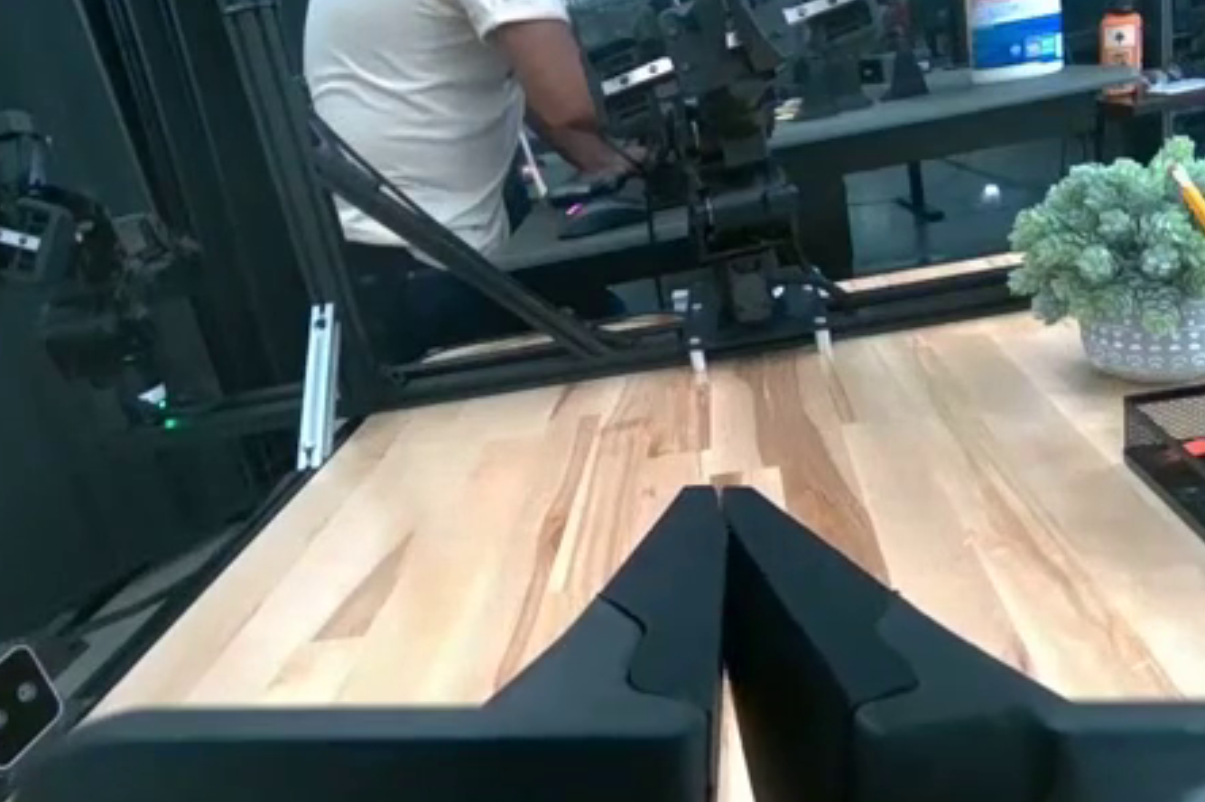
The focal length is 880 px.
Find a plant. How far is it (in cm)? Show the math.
Position in the image: (1122, 258)
Edges: (1091, 165), (1190, 301)
Apparent span = √((1190 − 1091)² + (301 − 165)²) = 168 px
Actual span ≈ 10.0 cm
Distance from the camera = focal length × actual span ÷ apparent span = 880 × 10.0 ÷ 168 = 52.4 cm
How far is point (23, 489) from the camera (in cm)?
204.1
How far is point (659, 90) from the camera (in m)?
0.564
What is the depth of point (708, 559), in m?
0.083
